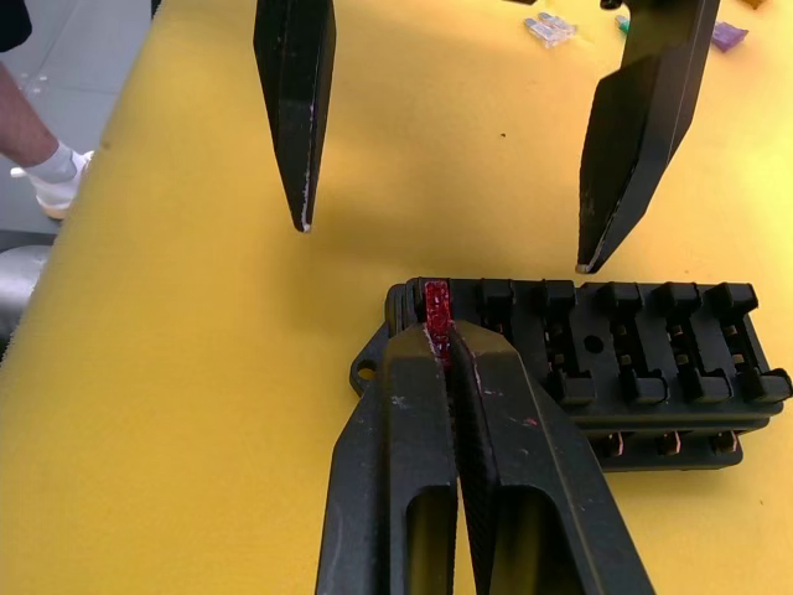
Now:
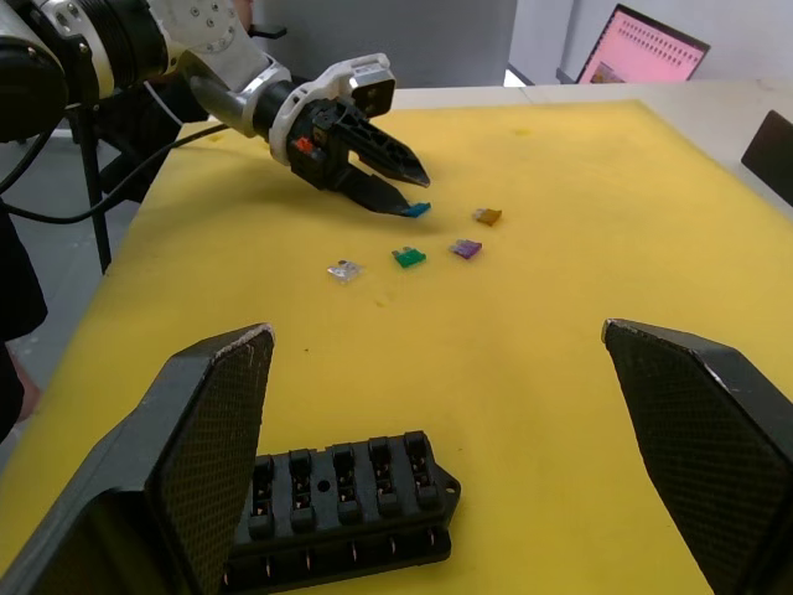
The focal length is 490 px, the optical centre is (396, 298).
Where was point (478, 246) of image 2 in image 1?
[741, 34]
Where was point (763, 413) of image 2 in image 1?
on the gripper
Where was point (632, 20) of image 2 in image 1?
out of view
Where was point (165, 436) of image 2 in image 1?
on the gripper
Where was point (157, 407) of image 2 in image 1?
on the gripper
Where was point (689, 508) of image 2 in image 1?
on the gripper
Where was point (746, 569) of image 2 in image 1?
on the gripper
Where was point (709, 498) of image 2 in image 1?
on the gripper
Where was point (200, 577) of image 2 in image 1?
on the gripper
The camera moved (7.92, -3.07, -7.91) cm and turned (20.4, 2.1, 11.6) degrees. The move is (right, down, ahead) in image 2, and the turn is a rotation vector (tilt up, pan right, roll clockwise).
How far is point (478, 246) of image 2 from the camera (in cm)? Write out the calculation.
Same point in image 1: (741, 34)
Lens distortion: small
Without the rotation = (741, 34) rotated by (-20.4, -2.1, -11.6) degrees = (639, 182)
Parallax in x = 639 − 478 = 161 px
Pixels from centre = 639 − 396 = 243 px
Depth = (focal length × move right − pixels from centre × move ahead) / parallax = (490 × 7.92 − 243 × (-7.91)) / 161 = (3880.8 − (-1922.13)) / 161 = 5802.93 / 161 = 36.0 cm
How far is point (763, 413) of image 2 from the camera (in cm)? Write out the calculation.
Same point in image 1: it moves with the camera, so can't triangulate
Depth by eye ≈ 6.3 cm
